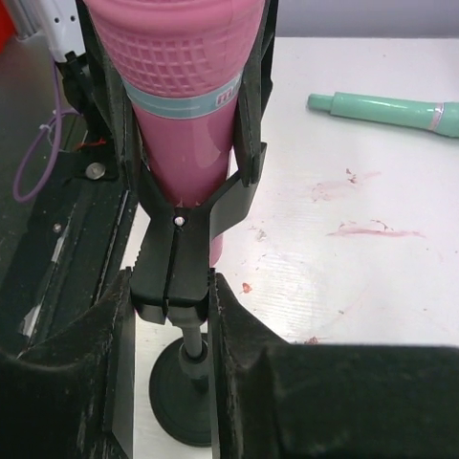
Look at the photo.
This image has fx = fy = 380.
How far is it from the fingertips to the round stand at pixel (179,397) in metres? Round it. It measures 0.27 m.
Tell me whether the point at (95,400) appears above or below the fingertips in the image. The point at (95,400) appears below the fingertips in the image.
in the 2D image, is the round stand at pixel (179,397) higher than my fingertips No.
